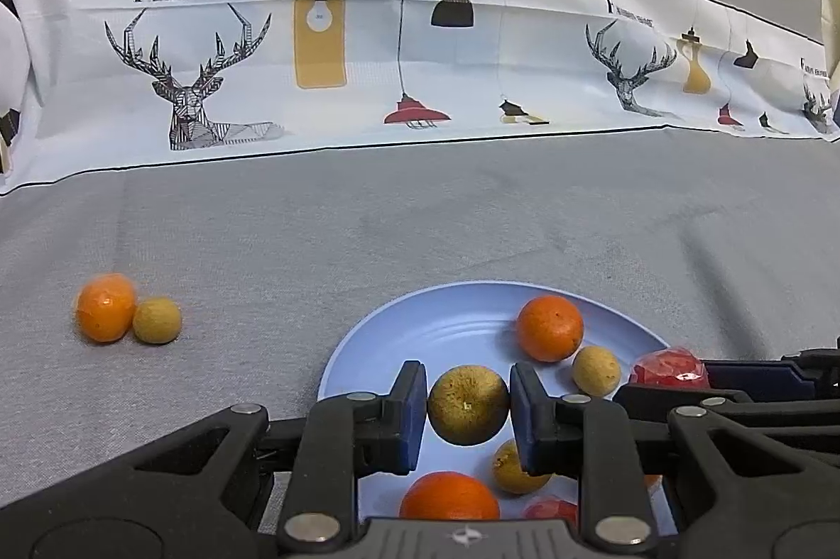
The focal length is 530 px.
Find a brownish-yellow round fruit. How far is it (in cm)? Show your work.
Location: (469, 405)
Edges: (468, 364), (468, 445)
Size in the image = 445 − 364 = 81 px
Physical size ≈ 2.2 cm
Distance = focal length × physical size / size in the image = 530 × 2.2 / 81 = 14.4 cm
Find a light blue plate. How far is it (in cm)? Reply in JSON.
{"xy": [444, 334], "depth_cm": 29.6}
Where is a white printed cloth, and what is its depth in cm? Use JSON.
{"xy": [416, 57], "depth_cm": 62.6}
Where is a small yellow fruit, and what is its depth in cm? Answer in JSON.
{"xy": [157, 320], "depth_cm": 24.8}
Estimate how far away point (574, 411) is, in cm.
10.7
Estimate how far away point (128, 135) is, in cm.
45.3
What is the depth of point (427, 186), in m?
0.466
